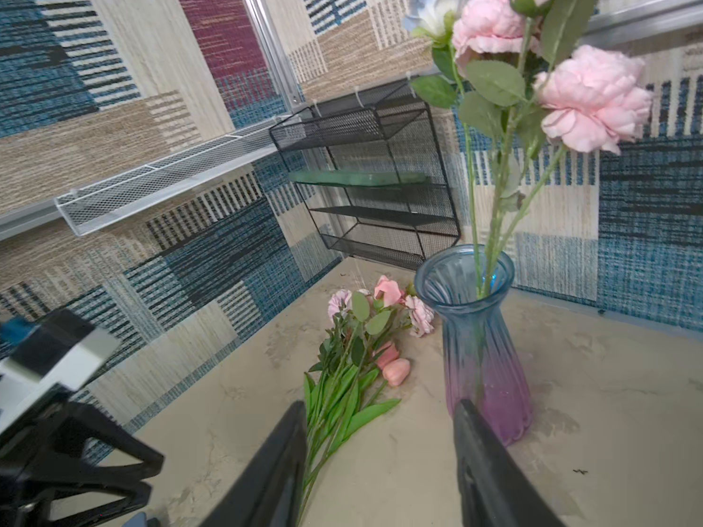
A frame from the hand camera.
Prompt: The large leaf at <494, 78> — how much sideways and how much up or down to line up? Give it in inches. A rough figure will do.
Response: right: 3, up: 3

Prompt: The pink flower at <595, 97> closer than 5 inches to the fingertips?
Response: No.

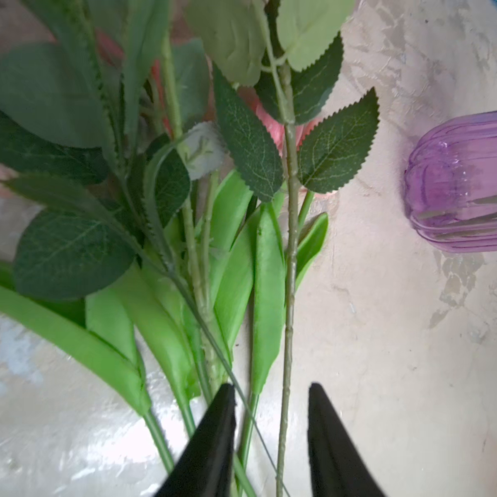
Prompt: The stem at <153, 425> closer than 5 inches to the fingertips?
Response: Yes.

